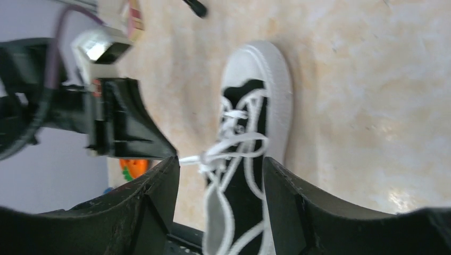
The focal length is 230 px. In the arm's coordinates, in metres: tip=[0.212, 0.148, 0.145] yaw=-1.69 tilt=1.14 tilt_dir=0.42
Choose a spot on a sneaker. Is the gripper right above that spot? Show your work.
Sneaker: pixel (257, 94)
Going straight down, the gripper lands at: (317, 151)
Error right in the image ≈ -0.033 m
Error up in the image ≈ 0.057 m
Image right, in the arm's axes = (cos(yaw), sin(yaw)) = (cos(-1.69), sin(-1.69)) = (-0.119, -0.993)
Image up, in the arm's axes = (-sin(yaw), cos(yaw)) = (0.993, -0.119)
Move = error right · image right + error up · image up = -0.033 · (-0.119, -0.993) + 0.057 · (0.993, -0.119) = (0.061, 0.026) m
Target = tip + move = (0.212, 0.148) + (0.061, 0.026) = (0.273, 0.174) m
Distance to move = √(0.061² + 0.026²) = 0.066 m
Lined up (within 0.02 m)? 0.066 ≥ 0.02, so no
